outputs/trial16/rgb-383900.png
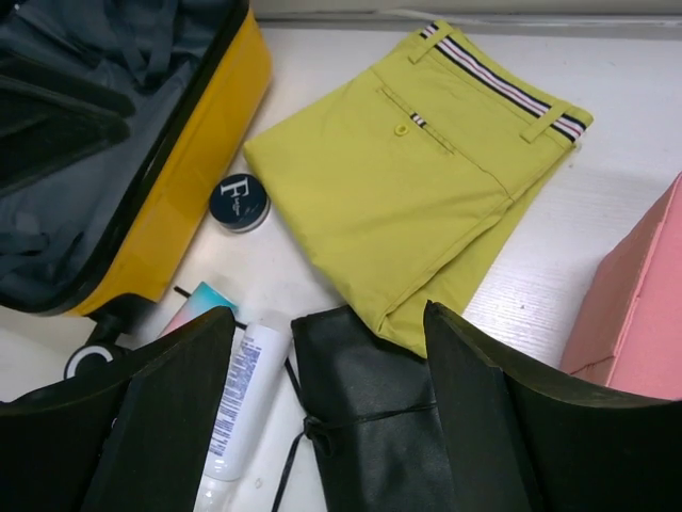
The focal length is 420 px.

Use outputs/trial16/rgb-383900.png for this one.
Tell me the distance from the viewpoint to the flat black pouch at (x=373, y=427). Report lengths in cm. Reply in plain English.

The range from the camera to the flat black pouch at (x=373, y=427) is 33.4 cm.

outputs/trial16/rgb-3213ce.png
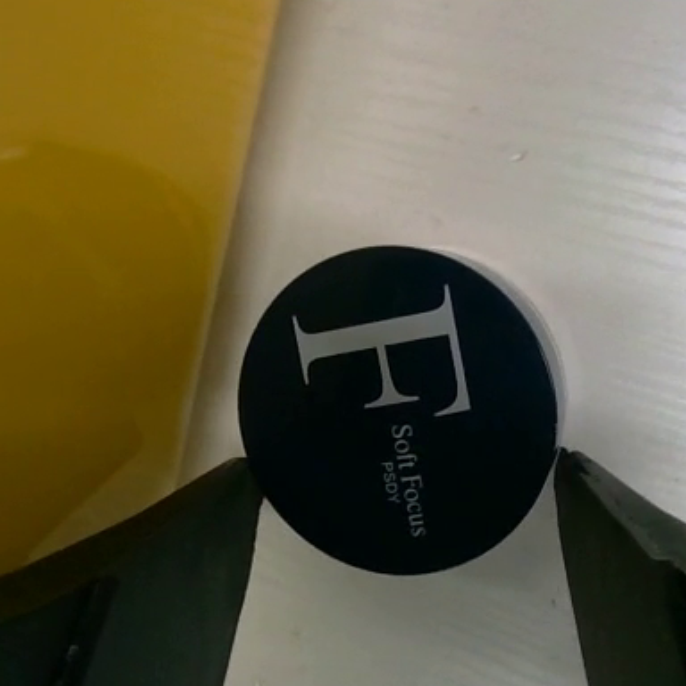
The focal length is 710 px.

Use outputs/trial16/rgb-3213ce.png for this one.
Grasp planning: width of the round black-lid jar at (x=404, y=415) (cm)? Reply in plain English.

To fit around the round black-lid jar at (x=404, y=415), the fingers should spread 6.2 cm.

